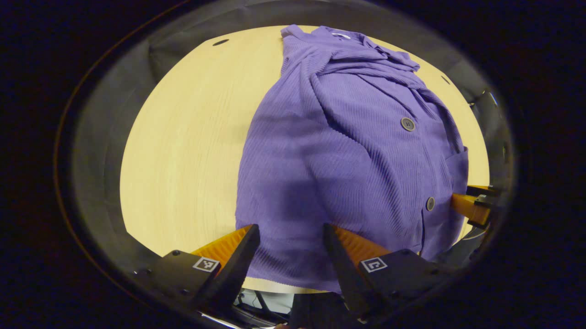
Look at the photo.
Prompt: How far apart, point to point, are the purple ribbed garment at pixel column 348, row 151 and point column 230, row 108?
Response: ~17.3 cm

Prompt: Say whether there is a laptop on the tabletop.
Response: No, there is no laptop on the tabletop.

Prompt: Distance between point column 199, row 192 and the light wooden table at pixel column 183, row 160 please
Response: ~6.6 cm

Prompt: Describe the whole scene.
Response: A purple ribbed garment with dark round buttons is spread over a light wood-look tabletop, covering much of its right side. Black gripper fingers with orange parts and square printed markers reach in from the bottom, and another orange and black device is at the right edge. The wide-angle view is rounded, with dark surroundings.

Prompt: What is the depth value of the purple ribbed garment at pixel column 348, row 151?
Response: ~14.8 cm

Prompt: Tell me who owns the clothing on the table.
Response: Can't tell from the photo.

